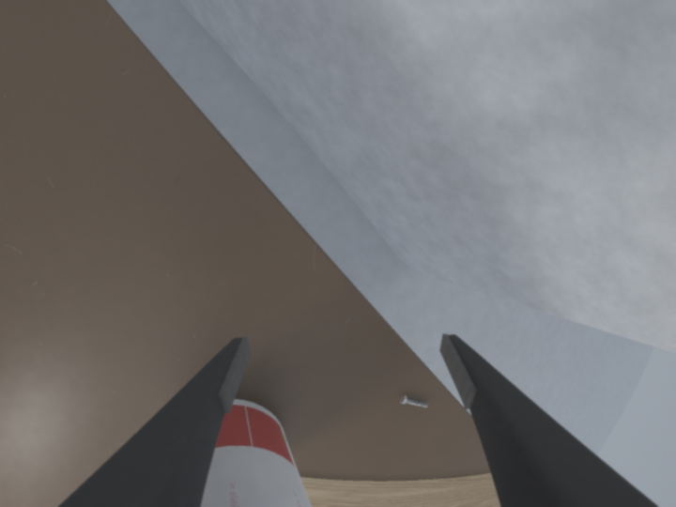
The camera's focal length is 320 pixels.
Question: How far do I shift left or right to line up with the bolt? Measure in inches.
Answer: 2.3 inches right

Question: What is the distance between the camera and the can? Measure in inches.
Answer: 5.1 inches

Question: Which way, and how far, should the hand shift sideways to be centered on the can? Measure in inches.
Answer: 1.8 inches left

Question: Shift needed to aim at the point at <568, 2>, excluding any forward motion? Measure in inches.
Answer: 8.1 inches right / 9.3 inches up

Question: Would the tool's pointing direction hit within 1 inch of the point at <260, 346>?
Answer: Nope

Question: gripper has to go right for the point at <7, 145>?
Answer: Nope

Question: Question for the scene: gripper goes 4.4 inches ahead in its facing direction — is the bolt still beyond it?
Answer: Nope

